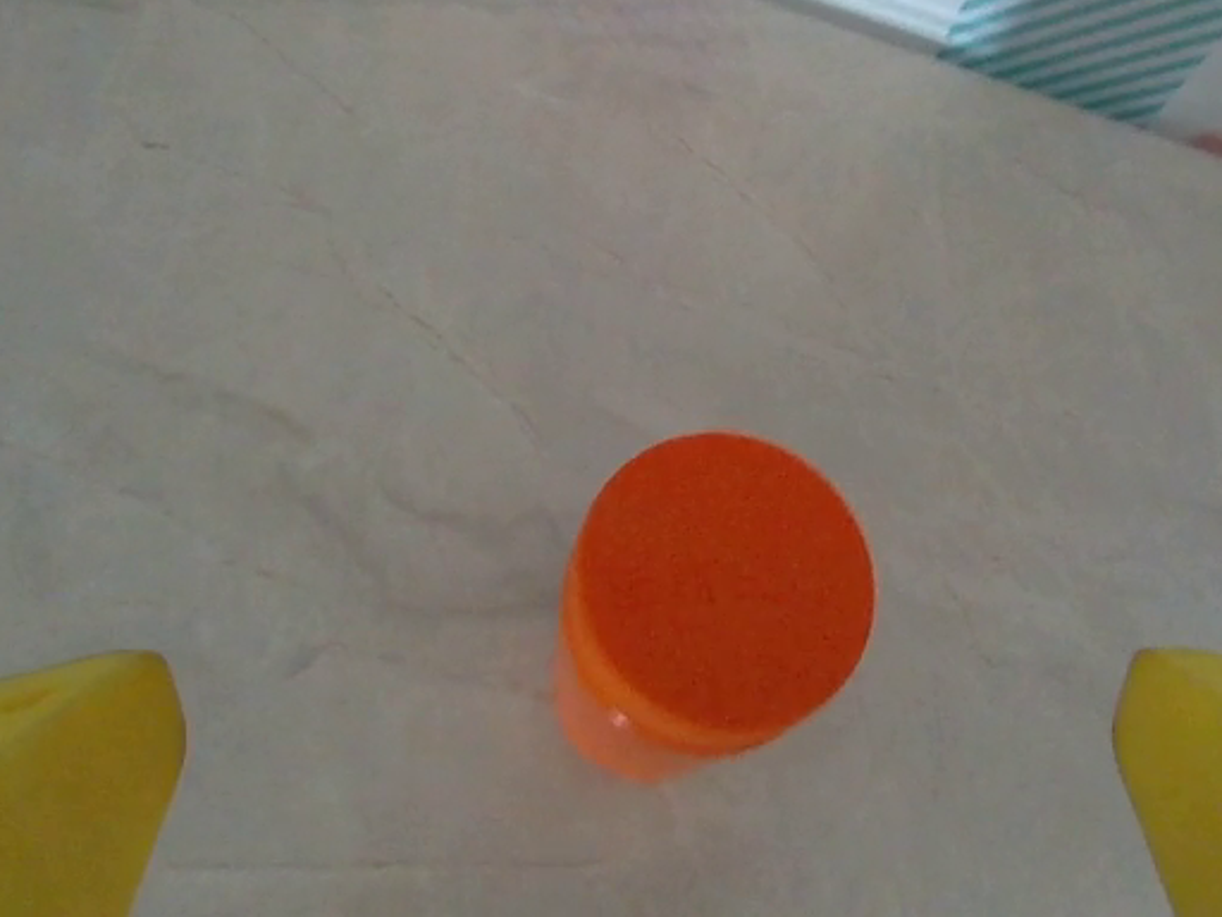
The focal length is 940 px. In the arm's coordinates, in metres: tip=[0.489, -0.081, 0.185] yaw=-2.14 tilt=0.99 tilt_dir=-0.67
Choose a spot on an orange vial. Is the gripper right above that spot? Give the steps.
Orange vial: pixel (719, 595)
Spot straight below the gripper: (545, 812)
Offset right in the picture ≈ 0.019 m
Offset up in the picture ≈ 0.025 m
Picture right, in the arm's axes = (cos(yaw), sin(yaw)) = (cos(-2.14), sin(-2.14)) = (-0.539, -0.842)
Picture up, in the arm's axes = (-sin(yaw), cos(yaw)) = (0.842, -0.539)
Move = offset right × picture right + offset up × picture up = 0.019 × (-0.539, -0.842) + 0.025 × (0.842, -0.539) = (0.011, -0.029) m
New position = tip + move = (0.489, -0.081) + (0.011, -0.029) = (0.500, -0.110) m
Distance to move = √(0.011² + (-0.029)²) = 0.031 m
Lined up (within 0.02 m)? 0.031 ≥ 0.02, so no
